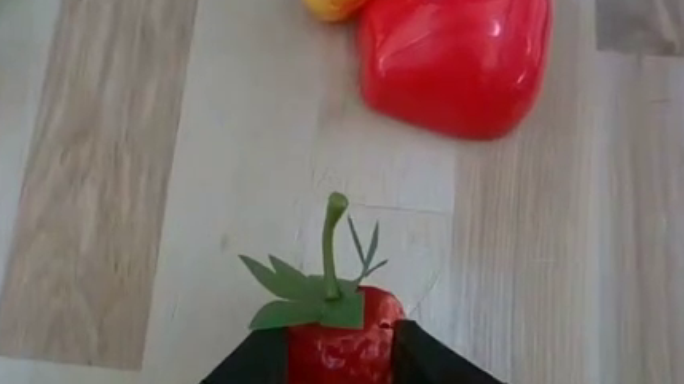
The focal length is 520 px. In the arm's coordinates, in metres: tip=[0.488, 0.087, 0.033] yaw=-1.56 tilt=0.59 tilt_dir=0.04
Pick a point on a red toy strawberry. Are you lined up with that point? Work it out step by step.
Red toy strawberry: pixel (335, 368)
Going straight down, the gripper lands at: (339, 338)
Error right in the image ≈ -0.001 m
Error up in the image ≈ -0.006 m
Image right, in the arm's axes = (cos(yaw), sin(yaw)) = (cos(-1.56), sin(-1.56)) = (0.011, -1.000)
Image up, in the arm's axes = (-sin(yaw), cos(yaw)) = (1.000, 0.011)
Move = error right × image right + error up × image up = -0.001 × (0.011, -1.000) + (-0.006) × (1.000, 0.011) = (-0.006, 0.001) m
Target = tip + move = (0.488, 0.087) + (-0.006, 0.001) = (0.482, 0.088) m
Distance to move = √((-0.006)² + 0.001²) = 0.006 m
Lined up (within 0.02 m)? 0.006 < 0.02, so yes
